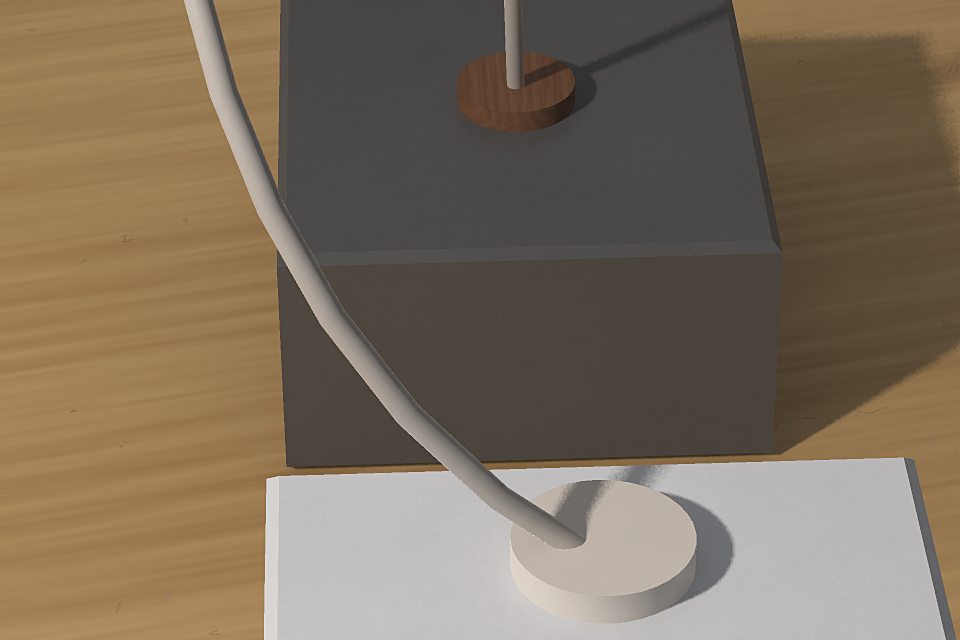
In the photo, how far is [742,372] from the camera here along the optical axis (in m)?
0.727

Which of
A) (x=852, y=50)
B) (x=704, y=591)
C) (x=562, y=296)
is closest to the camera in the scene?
(x=704, y=591)

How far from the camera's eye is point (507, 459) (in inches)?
29.02

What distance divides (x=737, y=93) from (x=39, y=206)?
0.175 m

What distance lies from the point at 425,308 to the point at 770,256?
0.072m

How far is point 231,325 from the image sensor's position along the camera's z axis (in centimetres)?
78.2

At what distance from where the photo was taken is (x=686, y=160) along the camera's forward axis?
0.735m

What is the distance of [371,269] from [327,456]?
0.049 meters

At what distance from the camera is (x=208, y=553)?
0.715 meters

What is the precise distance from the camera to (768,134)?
84.7 cm

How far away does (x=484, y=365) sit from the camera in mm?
723

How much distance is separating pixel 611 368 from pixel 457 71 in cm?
8.4

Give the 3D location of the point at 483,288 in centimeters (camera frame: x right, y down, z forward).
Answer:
(0.1, -0.6, 71.2)

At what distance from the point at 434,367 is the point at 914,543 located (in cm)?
23.2

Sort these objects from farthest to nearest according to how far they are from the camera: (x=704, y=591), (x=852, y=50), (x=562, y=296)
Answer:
1. (x=852, y=50)
2. (x=562, y=296)
3. (x=704, y=591)

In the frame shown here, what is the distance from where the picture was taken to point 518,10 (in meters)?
0.732

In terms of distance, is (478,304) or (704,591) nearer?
(704,591)

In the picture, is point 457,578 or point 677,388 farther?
point 677,388

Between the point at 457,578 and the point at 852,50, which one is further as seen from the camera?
the point at 852,50

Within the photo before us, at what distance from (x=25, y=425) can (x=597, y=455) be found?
0.125 meters

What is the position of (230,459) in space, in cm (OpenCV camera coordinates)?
(-5.3, 3.0, 74.1)

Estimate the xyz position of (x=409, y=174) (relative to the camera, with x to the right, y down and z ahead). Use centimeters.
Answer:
(-1.5, -3.1, 73.1)

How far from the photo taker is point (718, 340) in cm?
72.2
